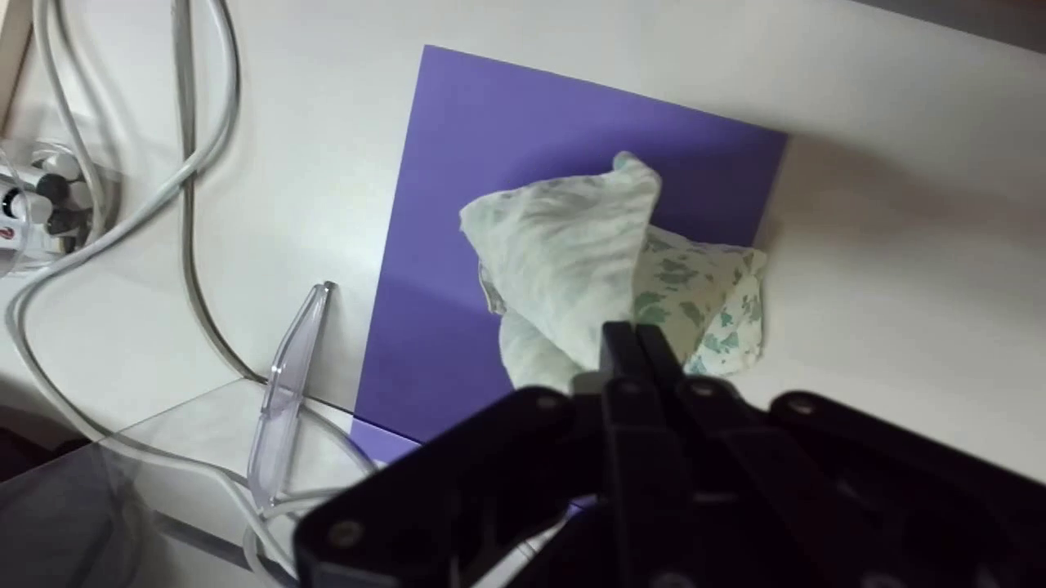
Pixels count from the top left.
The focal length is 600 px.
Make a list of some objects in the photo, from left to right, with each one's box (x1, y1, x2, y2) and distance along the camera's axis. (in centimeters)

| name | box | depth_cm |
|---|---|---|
| clear plastic panel | [248, 282, 334, 508] | 49.3 |
| white cable | [299, 407, 377, 476] | 50.0 |
| purple square sheet | [353, 46, 787, 455] | 43.0 |

